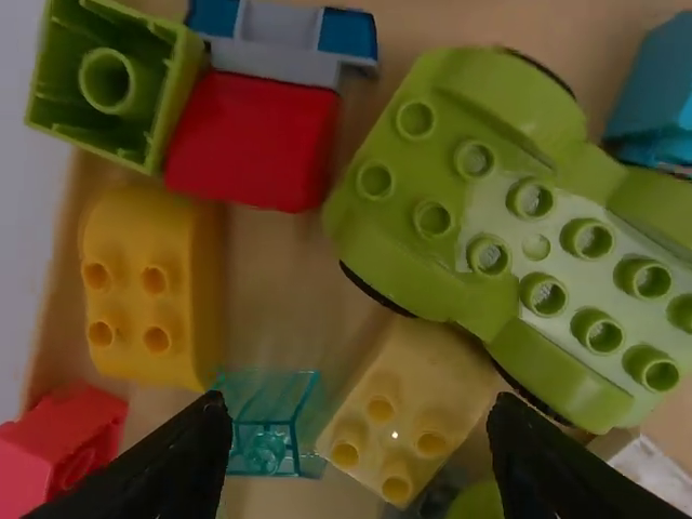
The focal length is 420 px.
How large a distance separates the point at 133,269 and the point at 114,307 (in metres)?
0.012

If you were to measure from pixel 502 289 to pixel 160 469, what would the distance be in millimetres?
78

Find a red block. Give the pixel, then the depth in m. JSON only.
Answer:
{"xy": [253, 141], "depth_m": 0.095}

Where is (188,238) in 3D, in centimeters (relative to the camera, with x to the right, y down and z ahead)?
(-4.4, -0.7, 11.2)

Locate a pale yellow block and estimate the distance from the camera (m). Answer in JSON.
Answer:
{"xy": [389, 415], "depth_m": 0.113}

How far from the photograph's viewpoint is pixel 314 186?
0.333ft

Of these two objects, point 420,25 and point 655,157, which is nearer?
point 655,157

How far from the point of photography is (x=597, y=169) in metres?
0.093

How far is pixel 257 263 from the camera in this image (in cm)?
13.1

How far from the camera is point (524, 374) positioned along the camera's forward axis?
0.101m

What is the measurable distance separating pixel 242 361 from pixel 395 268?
6.9 cm

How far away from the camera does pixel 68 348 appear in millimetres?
142

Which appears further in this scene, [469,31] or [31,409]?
[31,409]

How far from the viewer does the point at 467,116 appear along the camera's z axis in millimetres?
92

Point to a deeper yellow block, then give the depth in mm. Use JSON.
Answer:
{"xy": [147, 287], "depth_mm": 113}

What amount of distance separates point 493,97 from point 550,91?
1.2cm

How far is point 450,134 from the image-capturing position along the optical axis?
94 mm

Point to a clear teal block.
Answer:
(265, 415)

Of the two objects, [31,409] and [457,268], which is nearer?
[457,268]

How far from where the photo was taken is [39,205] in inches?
5.39

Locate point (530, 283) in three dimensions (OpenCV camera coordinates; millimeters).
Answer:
(41, 5, 99)
